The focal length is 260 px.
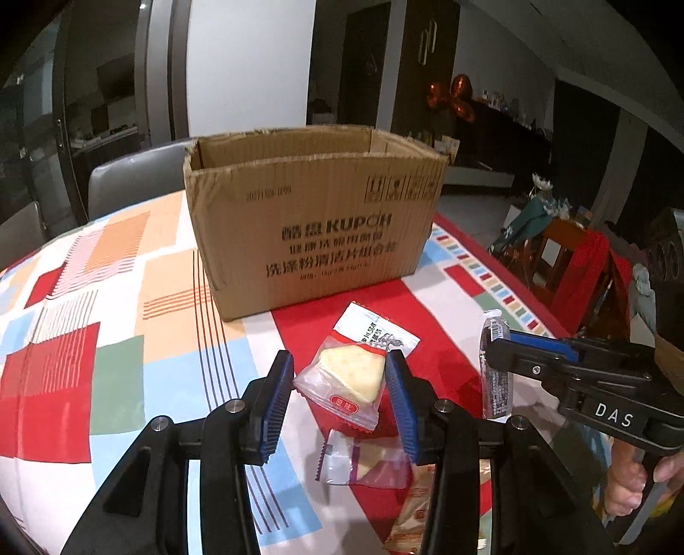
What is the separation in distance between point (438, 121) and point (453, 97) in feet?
1.052

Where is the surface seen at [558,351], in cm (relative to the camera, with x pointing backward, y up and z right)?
(-10.9, -3.5, 12.7)

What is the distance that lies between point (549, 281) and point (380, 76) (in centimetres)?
260.8

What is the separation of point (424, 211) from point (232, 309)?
0.213 m

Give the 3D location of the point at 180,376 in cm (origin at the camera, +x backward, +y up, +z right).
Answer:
(-19.5, -7.7, -14.2)

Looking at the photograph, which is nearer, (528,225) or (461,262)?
(461,262)

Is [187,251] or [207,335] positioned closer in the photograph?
[207,335]

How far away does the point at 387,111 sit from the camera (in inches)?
82.01

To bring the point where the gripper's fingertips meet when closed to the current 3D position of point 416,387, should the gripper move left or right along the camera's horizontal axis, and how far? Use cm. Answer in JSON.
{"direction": "right", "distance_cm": 2.9}

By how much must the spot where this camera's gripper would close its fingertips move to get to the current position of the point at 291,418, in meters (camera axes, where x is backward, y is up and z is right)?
(-0.054, -0.065, -0.036)

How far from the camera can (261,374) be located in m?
0.210

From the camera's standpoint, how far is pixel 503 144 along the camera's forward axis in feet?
8.186

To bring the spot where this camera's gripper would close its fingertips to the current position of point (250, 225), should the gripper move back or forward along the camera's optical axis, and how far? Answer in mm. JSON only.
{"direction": "forward", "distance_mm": 54}

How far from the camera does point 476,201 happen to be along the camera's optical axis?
2.604m

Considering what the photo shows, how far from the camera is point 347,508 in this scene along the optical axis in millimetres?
135

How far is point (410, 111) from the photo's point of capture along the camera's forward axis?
2026 millimetres

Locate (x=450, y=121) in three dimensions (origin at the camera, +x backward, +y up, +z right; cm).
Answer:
(-209.3, 171.8, 113.4)

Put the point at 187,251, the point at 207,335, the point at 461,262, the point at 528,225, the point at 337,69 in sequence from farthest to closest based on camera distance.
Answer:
the point at 337,69 > the point at 528,225 > the point at 461,262 > the point at 187,251 > the point at 207,335

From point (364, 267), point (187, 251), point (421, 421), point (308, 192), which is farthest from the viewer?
point (187, 251)

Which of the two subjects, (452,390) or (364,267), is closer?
(452,390)

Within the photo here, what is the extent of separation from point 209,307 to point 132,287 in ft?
0.430

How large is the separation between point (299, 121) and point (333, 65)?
8.120 ft

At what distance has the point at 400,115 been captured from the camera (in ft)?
6.699

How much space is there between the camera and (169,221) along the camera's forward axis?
38.5 cm

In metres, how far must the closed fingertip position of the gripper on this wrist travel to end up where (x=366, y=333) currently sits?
0.020

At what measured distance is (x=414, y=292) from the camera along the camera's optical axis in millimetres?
302

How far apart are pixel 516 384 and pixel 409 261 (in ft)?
0.609
